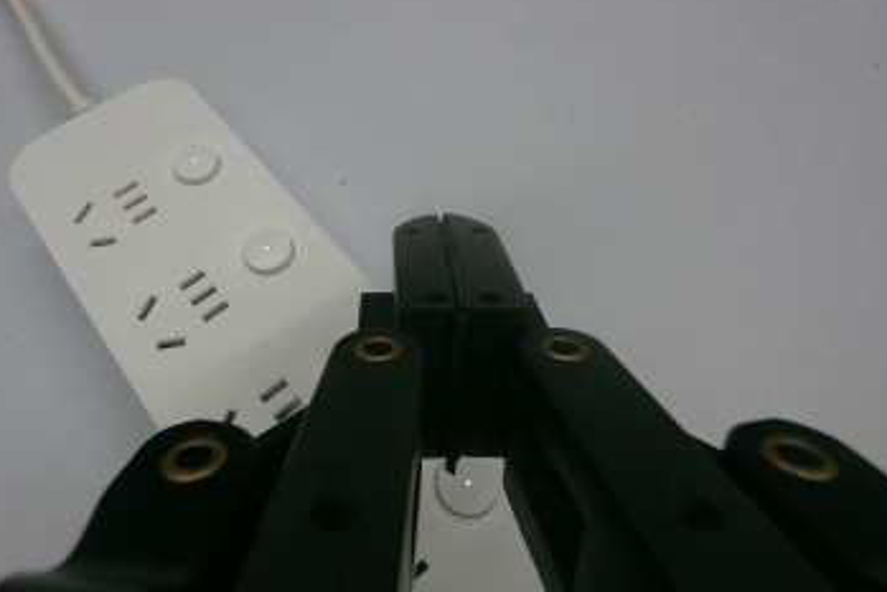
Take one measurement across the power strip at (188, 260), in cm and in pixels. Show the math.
True span ≈ 6.5 cm
Endpoints: (93, 320), (290, 198)
Span in the image = √((290 − 93)² + (320 − 198)²) = 232 px
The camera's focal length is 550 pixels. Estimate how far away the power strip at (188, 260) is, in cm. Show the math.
Distance from the camera = focal length × true span / span in the image = 550 × 6.5 / 232 = 15.4 cm
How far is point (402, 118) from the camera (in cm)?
22.8
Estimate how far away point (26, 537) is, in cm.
15.6
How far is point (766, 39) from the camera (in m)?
0.246
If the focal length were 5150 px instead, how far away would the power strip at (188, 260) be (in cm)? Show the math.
Distance from the camera = focal length × true span / span in the image = 5150 × 6.5 / 232 = 144.3 cm
